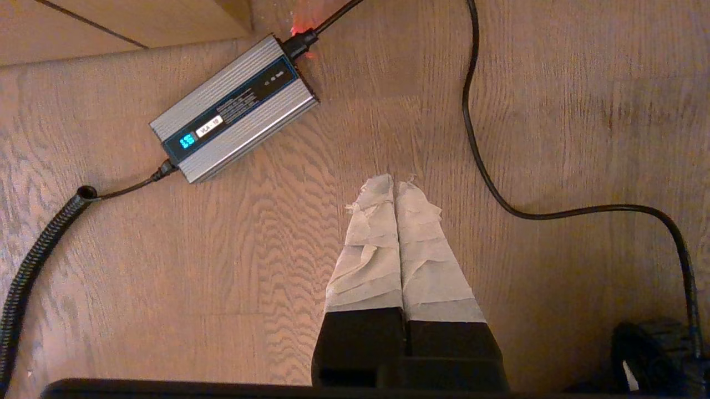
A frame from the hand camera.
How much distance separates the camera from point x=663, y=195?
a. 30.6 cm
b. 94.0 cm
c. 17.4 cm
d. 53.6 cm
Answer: d. 53.6 cm
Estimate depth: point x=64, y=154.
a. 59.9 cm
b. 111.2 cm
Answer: a. 59.9 cm
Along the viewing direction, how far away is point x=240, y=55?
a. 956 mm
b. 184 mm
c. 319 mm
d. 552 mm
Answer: d. 552 mm
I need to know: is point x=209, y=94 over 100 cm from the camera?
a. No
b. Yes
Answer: a. No
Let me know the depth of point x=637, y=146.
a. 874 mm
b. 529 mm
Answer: b. 529 mm
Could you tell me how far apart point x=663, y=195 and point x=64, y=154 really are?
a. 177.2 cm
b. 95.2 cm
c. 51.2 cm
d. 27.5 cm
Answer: b. 95.2 cm
